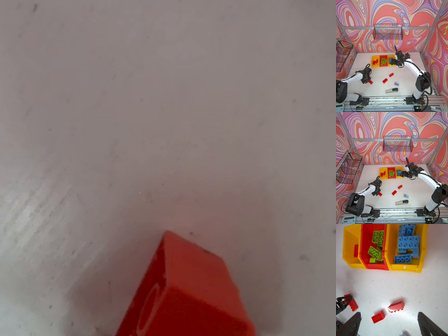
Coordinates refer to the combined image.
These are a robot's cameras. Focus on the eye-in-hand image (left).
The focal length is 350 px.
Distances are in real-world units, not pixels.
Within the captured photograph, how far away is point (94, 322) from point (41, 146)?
0.054 m

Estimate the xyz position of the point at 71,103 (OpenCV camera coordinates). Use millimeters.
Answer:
(-27, -17, 96)

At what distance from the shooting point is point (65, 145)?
0.321 feet

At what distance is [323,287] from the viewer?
0.354 ft

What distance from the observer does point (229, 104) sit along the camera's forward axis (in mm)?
98

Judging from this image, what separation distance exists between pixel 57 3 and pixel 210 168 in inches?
2.33

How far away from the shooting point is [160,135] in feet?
0.323

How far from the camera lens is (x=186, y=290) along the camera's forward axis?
2.98 inches

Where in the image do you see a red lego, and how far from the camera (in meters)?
[187, 293], 0.074 meters

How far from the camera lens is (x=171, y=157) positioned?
10.0 cm

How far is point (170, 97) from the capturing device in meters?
0.097

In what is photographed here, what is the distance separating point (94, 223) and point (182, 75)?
4.7cm

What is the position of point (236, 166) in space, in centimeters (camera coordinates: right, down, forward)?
(1.9, 0.0, 10.1)

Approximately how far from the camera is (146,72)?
0.096 m
